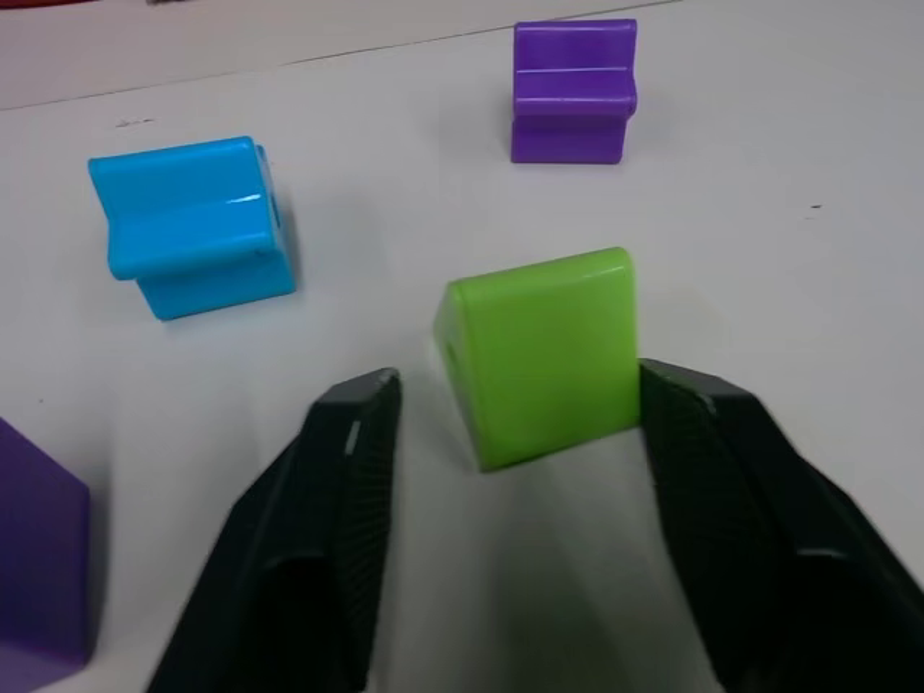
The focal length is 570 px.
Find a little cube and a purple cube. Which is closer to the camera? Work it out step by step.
Little cube: pixel (542, 355), depth ~ 9.2 cm
Purple cube: pixel (573, 90), depth ~ 13.9 cm
Depths: 9.2 < 13.9
Answer: little cube
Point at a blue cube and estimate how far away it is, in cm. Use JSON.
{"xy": [192, 225], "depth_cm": 11.0}
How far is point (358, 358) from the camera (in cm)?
10.9
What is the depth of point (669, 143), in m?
0.161
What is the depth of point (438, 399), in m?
0.106
